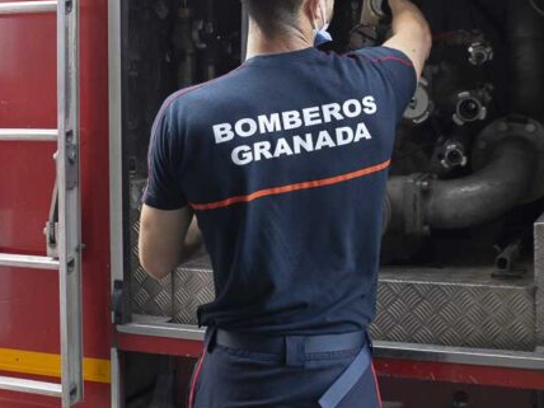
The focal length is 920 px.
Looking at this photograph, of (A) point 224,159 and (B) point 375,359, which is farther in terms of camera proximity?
(B) point 375,359

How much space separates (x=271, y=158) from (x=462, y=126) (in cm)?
147

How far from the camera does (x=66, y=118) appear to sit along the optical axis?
8.72 ft

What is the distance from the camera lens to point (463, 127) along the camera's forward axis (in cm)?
327

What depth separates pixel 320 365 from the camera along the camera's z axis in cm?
204

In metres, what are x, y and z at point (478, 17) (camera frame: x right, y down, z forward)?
(0.83, -0.75, 3.67)

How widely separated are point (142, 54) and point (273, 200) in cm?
150

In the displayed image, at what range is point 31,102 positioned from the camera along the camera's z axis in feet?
9.27

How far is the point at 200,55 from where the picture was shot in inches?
142

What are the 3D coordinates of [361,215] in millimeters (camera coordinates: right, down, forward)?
(199, 24, 2068)

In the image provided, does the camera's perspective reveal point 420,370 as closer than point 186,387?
Yes

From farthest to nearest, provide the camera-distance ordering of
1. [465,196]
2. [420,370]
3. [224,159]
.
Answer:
[465,196] > [420,370] > [224,159]

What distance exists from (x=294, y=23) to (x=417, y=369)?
1.03 metres

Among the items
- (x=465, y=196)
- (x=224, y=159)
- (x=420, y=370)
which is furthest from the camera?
(x=465, y=196)

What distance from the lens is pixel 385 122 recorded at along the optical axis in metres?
2.08

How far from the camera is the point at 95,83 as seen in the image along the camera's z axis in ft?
9.01

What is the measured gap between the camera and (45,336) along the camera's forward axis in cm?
288

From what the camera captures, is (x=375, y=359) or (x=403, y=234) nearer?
(x=375, y=359)

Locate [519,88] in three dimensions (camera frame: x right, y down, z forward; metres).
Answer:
(0.86, -0.40, 3.20)

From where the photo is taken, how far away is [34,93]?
9.25 ft

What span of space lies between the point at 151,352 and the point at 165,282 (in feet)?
0.70

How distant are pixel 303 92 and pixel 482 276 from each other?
3.79ft

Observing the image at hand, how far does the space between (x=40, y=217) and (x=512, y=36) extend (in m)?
1.72
